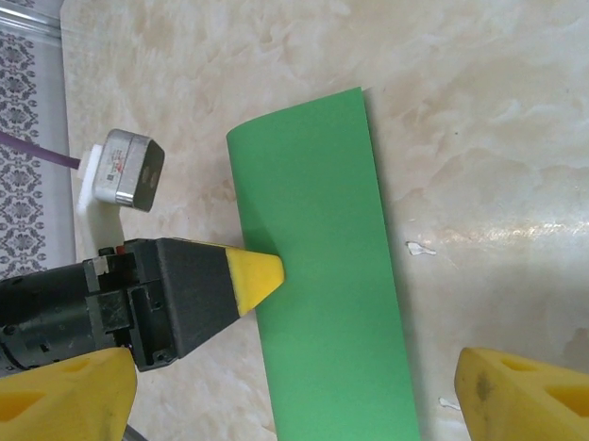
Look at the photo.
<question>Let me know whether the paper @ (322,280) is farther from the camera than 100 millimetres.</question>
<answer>Yes.</answer>
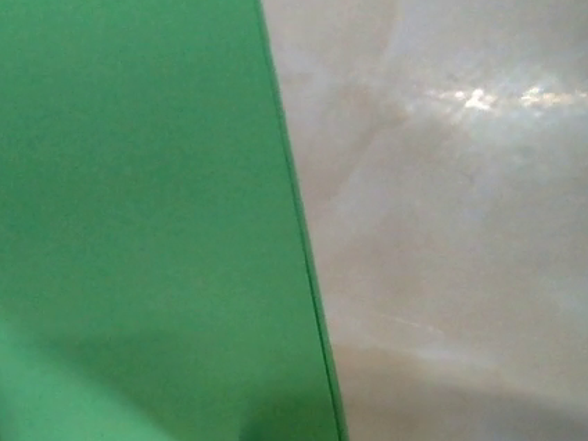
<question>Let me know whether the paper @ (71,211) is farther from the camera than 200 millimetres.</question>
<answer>No.</answer>
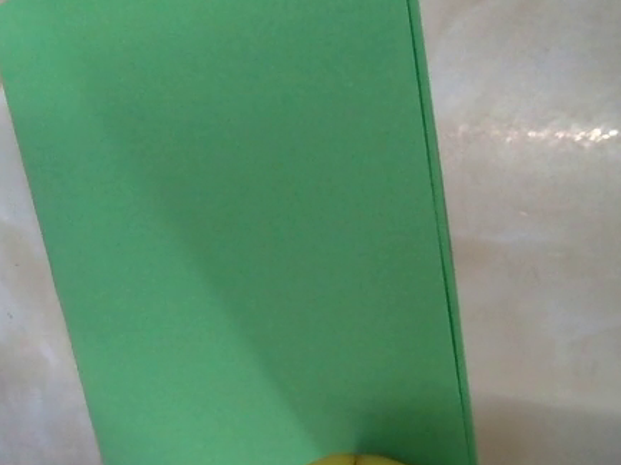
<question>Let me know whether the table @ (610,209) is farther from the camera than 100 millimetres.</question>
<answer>No.</answer>
